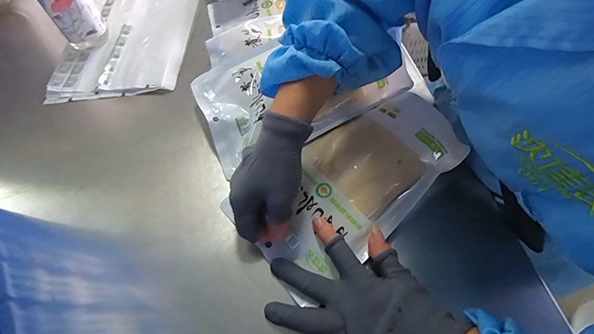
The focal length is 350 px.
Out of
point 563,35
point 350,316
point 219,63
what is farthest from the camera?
point 219,63

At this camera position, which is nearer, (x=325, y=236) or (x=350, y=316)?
(x=350, y=316)

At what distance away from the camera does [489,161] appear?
27.8 cm

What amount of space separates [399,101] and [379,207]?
0.130m

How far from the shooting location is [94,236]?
70.2 cm

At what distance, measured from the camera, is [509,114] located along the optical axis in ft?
0.738

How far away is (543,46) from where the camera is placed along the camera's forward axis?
0.591 ft

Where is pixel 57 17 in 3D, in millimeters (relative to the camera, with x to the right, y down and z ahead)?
(-358, -223, 516)

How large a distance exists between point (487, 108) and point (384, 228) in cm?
16.4

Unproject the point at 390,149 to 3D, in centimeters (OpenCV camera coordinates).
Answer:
(10.4, -2.0, 38.7)

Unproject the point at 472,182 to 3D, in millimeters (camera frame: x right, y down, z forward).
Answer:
(206, 18, 404)

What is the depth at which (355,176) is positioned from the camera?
0.381m

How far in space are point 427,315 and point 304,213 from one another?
149mm

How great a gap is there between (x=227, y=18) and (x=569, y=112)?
0.509m

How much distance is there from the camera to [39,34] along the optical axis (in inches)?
27.79

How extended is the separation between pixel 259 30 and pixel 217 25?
9.6cm

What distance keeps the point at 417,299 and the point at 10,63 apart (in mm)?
846

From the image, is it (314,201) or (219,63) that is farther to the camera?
(219,63)

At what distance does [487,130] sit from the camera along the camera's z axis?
0.868 feet

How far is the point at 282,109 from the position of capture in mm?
317

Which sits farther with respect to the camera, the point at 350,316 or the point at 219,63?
the point at 219,63

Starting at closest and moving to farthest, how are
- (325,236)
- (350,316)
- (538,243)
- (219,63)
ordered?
(350,316) → (325,236) → (538,243) → (219,63)

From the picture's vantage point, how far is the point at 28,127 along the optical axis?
0.764m
